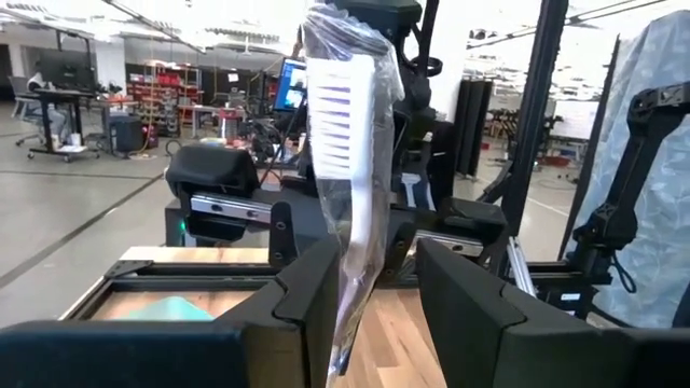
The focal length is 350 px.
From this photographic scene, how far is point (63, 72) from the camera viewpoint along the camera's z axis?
15.230 ft

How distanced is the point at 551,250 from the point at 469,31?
3224 millimetres

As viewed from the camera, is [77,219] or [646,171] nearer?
[646,171]

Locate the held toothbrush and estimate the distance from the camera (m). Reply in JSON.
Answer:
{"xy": [350, 162], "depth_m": 0.123}

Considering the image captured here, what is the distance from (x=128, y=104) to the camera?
5.082 m

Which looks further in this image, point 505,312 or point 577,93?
point 577,93

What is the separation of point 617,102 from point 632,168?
70.48 inches

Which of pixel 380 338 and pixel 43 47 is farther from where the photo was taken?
pixel 43 47

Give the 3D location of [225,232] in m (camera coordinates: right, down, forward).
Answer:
(-0.077, 0.022, 0.222)

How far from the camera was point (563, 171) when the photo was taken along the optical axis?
532.3 cm

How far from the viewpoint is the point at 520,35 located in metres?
4.844

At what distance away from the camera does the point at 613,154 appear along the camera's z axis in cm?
212.8

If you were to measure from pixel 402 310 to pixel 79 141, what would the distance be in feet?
19.446

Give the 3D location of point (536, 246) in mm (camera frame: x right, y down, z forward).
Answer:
(1734, 452, 3181)

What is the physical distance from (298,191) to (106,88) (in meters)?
6.046

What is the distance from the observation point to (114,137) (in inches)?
201.32

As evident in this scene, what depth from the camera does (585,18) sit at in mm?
4827

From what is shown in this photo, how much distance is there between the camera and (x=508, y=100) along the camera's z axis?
5130mm
